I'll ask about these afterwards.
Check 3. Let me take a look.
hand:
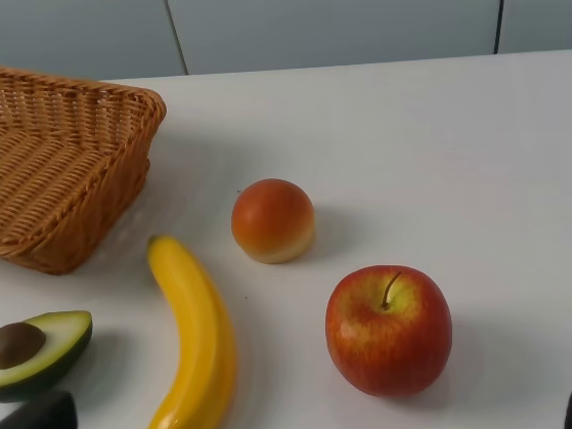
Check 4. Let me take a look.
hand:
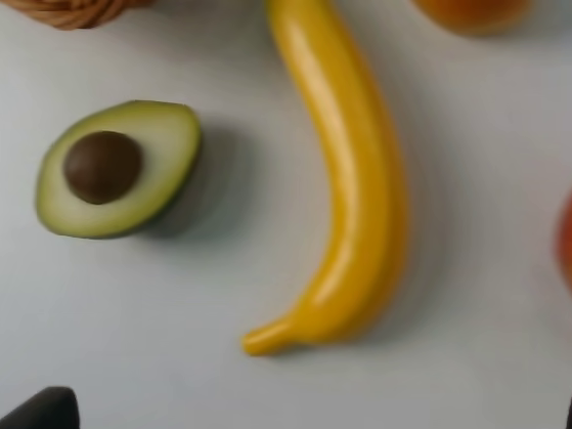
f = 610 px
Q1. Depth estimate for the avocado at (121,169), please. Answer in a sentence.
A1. The camera sees the avocado at (121,169) at a depth of 296 millimeters.

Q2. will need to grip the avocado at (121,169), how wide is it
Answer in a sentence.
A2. The width across the avocado at (121,169) works out to 77 millimeters.

